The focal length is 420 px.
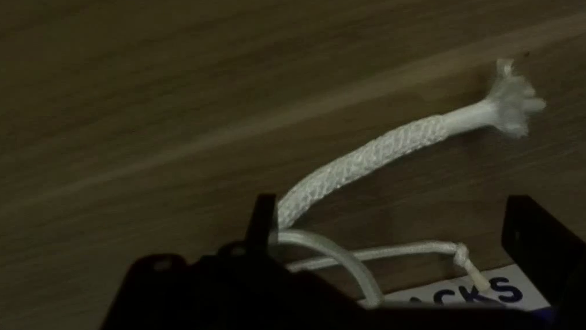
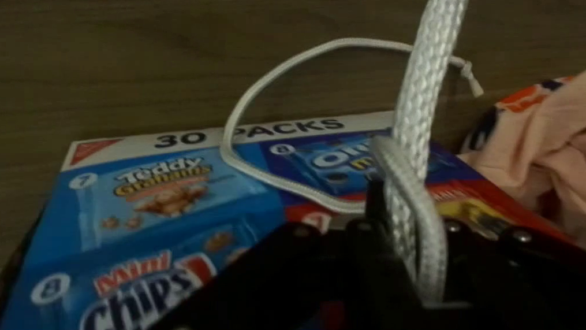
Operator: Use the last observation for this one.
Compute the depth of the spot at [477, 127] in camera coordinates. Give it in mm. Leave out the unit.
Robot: 357
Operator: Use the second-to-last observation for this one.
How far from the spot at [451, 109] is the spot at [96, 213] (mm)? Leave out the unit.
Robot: 186
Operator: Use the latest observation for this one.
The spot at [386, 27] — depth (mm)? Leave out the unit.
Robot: 308
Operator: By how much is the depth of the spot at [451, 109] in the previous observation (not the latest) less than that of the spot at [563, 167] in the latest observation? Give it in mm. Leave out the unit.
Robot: 104
